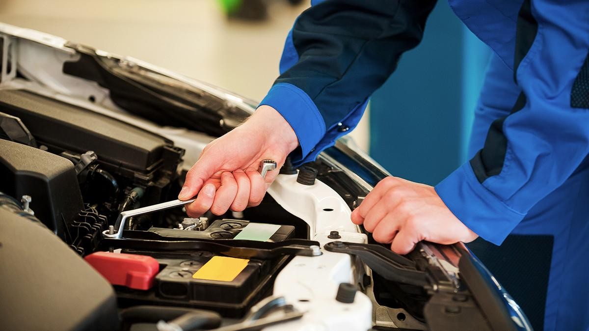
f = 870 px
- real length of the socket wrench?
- 9.8 inches
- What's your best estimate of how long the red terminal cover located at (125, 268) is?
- 3.3 inches
